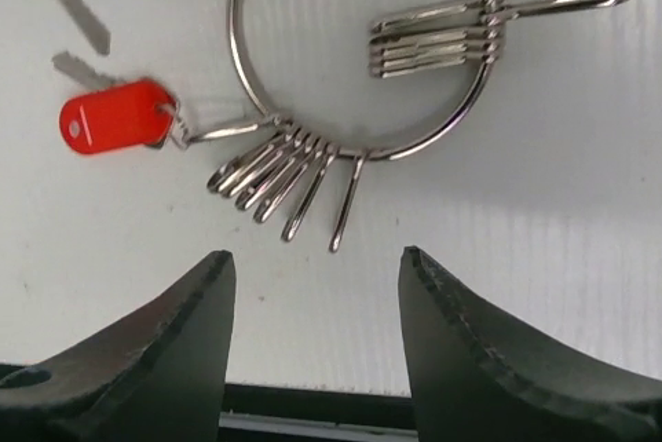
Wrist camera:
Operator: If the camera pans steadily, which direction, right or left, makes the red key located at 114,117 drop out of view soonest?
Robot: right
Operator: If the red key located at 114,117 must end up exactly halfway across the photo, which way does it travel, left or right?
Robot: right
